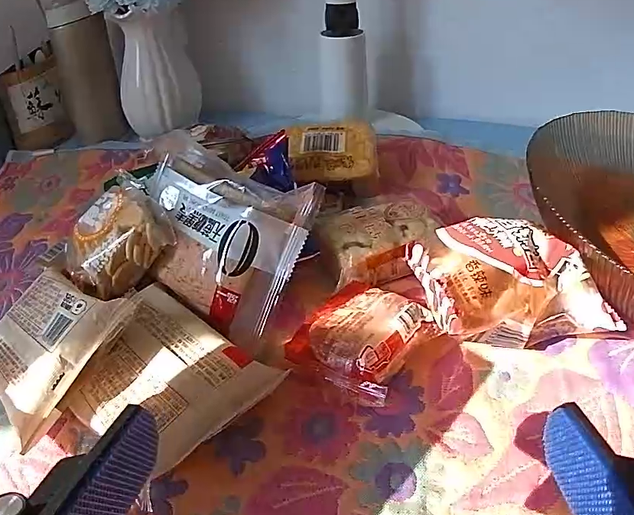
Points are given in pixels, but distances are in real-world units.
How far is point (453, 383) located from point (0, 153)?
0.65 metres

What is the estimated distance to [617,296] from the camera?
222 millimetres

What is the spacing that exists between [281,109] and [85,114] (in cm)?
24.4

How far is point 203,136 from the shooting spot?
382 mm

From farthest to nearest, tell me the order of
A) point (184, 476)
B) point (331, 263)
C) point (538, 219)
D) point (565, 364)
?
point (538, 219), point (331, 263), point (565, 364), point (184, 476)

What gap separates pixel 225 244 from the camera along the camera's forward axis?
0.898ft

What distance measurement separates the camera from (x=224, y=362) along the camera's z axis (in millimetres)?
232

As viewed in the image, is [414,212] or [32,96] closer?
[414,212]

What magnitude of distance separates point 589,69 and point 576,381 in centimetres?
39.4

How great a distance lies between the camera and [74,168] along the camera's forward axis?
0.48 m

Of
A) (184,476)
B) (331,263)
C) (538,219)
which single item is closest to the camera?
(184,476)

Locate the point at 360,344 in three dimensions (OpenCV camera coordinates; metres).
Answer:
(0.021, 0.042, 0.228)

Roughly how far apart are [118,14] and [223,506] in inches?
17.83

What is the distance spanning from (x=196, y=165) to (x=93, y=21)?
0.30 m

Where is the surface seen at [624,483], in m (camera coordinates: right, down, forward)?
(0.057, 0.042, 0.067)

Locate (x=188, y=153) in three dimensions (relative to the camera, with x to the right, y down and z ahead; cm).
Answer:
(-9.0, -7.3, 31.8)

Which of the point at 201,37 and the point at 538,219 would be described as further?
the point at 201,37

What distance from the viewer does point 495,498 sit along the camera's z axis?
19.1cm

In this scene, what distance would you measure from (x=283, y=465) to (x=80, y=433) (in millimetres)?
121

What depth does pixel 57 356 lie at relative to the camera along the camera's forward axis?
0.707 feet

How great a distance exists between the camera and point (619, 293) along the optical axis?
0.22 m

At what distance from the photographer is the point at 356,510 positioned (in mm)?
195

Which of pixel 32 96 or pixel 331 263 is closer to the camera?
pixel 331 263
